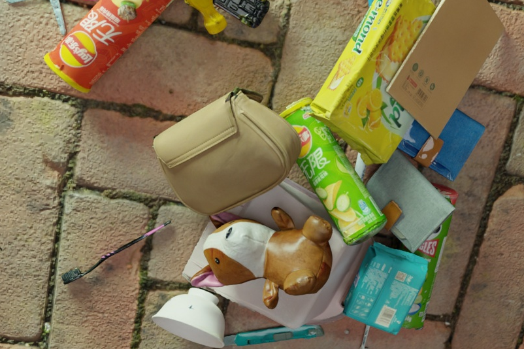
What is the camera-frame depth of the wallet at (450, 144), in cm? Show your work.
Edges: (411, 123), (468, 158)
Physical span across the line of sight ≈ 10.4 cm
Span in pixels = √((468 - 411)² + (158 - 123)²) = 67 px
Focal length ≈ 600 px
Distance from the camera = focal length · physical span / span in pixels = 600 · 10.4 / 67 = 93.1 cm
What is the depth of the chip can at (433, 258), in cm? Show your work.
Edges: (446, 186), (408, 328)
Physical span across the line of sight ≈ 23.9 cm
Span in pixels = √((446 - 408)² + (328 - 186)²) = 147 px
Distance from the camera = focal length · physical span / span in pixels = 600 · 23.9 / 147 = 97.6 cm
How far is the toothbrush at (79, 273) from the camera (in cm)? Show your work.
Edges: (61, 278), (169, 223)
Physical span across the line of sight ≈ 18.7 cm
Span in pixels = √((169 - 61)² + (278 - 223)²) = 121 px
Distance from the camera = focal length · physical span / span in pixels = 600 · 18.7 / 121 = 92.7 cm
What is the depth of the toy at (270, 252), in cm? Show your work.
Edges: (191, 277), (329, 277)
Physical span across the line of sight ≈ 19.5 cm
Span in pixels = 329 - 191 = 138 px
Distance from the camera = focal length · physical span / span in pixels = 600 · 19.5 / 138 = 84.8 cm
